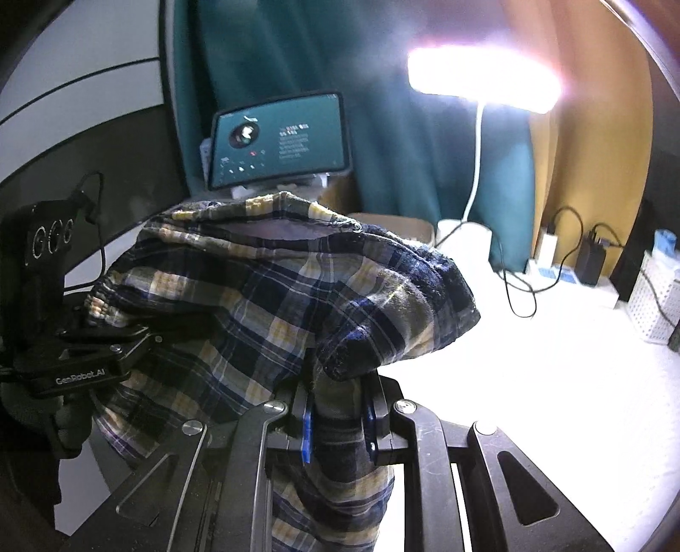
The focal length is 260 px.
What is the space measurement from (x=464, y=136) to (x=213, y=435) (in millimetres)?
388

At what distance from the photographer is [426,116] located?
0.967 feet

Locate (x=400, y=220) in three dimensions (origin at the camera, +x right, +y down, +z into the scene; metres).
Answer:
(0.106, -0.117, 0.418)

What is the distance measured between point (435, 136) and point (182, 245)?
348 millimetres

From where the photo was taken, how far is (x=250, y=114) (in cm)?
36.8

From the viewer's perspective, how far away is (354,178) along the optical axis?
0.45 m

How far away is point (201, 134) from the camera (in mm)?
417

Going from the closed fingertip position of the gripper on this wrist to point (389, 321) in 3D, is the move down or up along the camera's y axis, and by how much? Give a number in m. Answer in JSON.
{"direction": "up", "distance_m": 0.025}

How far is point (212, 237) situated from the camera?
14.5 centimetres

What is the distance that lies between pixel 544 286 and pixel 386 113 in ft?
1.17

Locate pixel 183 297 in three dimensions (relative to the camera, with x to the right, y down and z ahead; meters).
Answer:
(-0.101, 0.005, 0.151)

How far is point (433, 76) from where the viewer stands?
17.8 cm

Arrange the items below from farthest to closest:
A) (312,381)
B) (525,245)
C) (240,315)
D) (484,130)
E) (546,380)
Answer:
(525,245), (484,130), (546,380), (240,315), (312,381)

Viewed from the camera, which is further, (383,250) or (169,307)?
(169,307)

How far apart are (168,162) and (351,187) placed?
15.43 inches

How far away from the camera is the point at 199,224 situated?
0.479ft

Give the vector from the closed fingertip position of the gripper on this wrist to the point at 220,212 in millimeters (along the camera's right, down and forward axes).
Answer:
(-72, -84, 14)

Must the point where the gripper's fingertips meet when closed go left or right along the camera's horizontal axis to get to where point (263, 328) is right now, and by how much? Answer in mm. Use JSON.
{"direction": "left", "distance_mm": 46}

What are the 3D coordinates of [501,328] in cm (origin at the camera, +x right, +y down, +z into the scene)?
(20.5, 4.7, 27.7)

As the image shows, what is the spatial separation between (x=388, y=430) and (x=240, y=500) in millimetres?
50

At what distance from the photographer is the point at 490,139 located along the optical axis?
0.773ft

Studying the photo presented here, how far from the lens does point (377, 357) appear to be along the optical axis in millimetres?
92

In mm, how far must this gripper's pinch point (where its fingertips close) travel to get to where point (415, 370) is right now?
152

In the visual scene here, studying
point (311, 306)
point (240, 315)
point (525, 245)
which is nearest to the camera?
point (311, 306)

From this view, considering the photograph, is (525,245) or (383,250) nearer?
(383,250)

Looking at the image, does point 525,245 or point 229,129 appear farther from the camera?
point 229,129

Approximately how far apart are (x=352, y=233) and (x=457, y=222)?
31.0 cm
